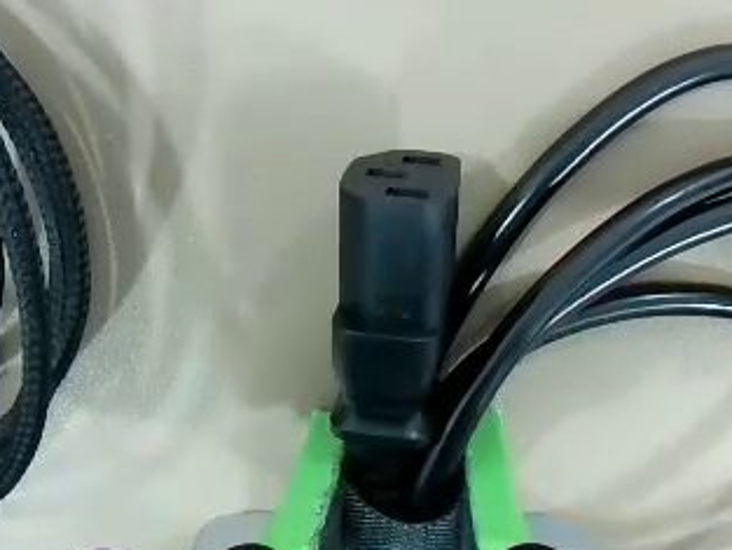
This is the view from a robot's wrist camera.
depth reading for the spot at column 305, row 331 - 15.1 centimeters
farther object (the spot at column 293, row 541 | the spot at column 602, row 165) - The spot at column 602, row 165
distance camera to the spot at column 101, row 17 - 13.0 centimeters
depth reading for the spot at column 415, row 314 - 12.2 centimeters
depth of the spot at column 653, row 520 - 16.9 centimeters
